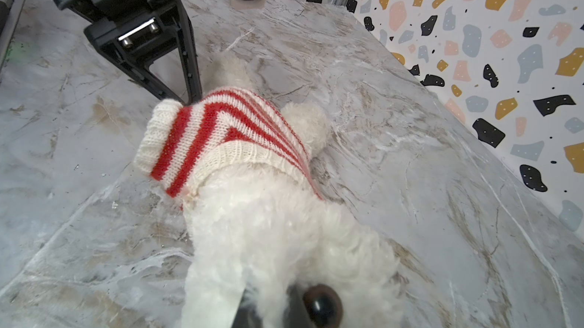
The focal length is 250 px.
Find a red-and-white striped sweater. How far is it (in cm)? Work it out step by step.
Position in the image: (228, 134)
Edge pixels: (135, 157), (292, 128)
Size in the image = √((292 − 135)² + (157 − 128)²) = 160 px
Physical size ≈ 11.6 cm
Distance = focal length × physical size / size in the image = 250 × 11.6 / 160 = 18.1 cm
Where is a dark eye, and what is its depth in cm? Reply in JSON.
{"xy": [323, 307], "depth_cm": 8.7}
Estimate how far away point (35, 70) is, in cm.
30.3
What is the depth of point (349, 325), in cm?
9.1
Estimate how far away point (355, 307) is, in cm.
9.4
